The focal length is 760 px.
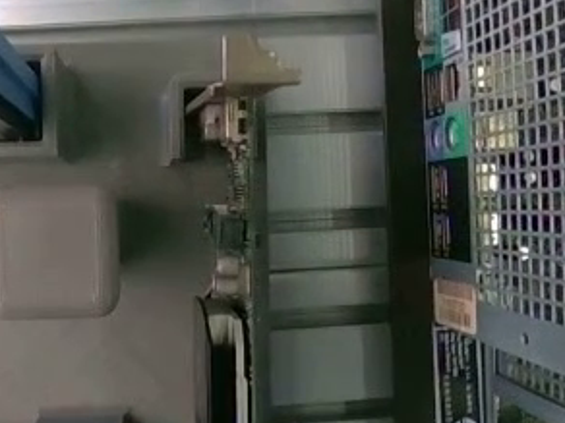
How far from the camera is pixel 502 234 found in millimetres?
246

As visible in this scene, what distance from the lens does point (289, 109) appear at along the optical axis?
12.33 inches

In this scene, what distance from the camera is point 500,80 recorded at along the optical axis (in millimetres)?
244

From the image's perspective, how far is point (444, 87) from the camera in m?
0.283

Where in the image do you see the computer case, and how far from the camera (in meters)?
[550, 112], 0.215 meters

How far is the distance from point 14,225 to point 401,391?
194 millimetres

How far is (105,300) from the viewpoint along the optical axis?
161 millimetres

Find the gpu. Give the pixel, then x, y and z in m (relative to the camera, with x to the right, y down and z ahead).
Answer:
(225, 422), at (-0.017, 0.064, 0.228)

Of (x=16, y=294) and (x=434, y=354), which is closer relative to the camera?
(x=16, y=294)

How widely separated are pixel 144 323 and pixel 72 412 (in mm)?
46

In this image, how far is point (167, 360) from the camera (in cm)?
30.0

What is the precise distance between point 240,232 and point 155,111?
0.292ft

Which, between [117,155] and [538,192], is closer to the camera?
[538,192]

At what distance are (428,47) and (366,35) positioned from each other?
0.110 feet

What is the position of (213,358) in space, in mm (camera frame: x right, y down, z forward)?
(-21, 44, 228)

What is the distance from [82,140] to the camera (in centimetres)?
29.5

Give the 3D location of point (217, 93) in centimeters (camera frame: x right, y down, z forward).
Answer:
(-1.8, -3.2, 20.8)

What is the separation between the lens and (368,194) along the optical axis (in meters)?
0.318

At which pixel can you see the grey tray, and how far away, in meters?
[47, 364], 0.292 meters

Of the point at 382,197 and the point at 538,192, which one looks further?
the point at 382,197
